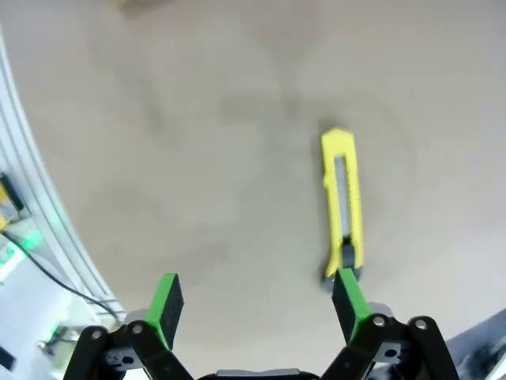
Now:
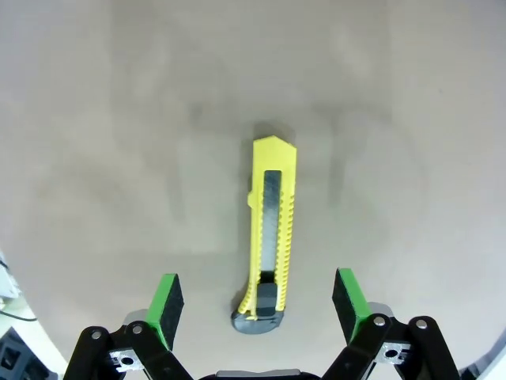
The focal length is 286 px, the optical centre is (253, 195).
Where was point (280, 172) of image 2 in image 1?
[344, 157]
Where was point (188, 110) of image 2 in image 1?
[267, 122]
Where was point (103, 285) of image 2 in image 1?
[208, 279]
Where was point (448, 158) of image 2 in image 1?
[466, 119]
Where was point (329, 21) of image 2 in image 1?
[357, 34]
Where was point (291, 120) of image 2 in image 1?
[345, 115]
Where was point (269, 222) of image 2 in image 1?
[342, 197]
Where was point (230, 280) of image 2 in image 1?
[316, 250]
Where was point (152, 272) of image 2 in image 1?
[251, 258]
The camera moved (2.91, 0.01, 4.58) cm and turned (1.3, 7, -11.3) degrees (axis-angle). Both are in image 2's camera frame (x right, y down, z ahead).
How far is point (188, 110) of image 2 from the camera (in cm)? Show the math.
Match in image 1: (267, 122)
Lens distortion: small
With the camera's turn undone = (267, 122) rotated by (-1.3, -7, 11.3) degrees = (246, 130)
Disparity in x = 246 − 188 = 58 px
Pixels from centre = 246 − 253 = -7 px
Depth = (focal length × move right − pixels from centre × move ahead) / disparity = (286 × 2.91 − (-7) × 4.58) / 58 = (832.26 − (-32.06)) / 58 = 864.32 / 58 = 14.9 cm
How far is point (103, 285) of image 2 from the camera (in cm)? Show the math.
Match in image 1: (208, 279)
Lens distortion: too large to triangulate
Estimated depth ≈ 18.7 cm
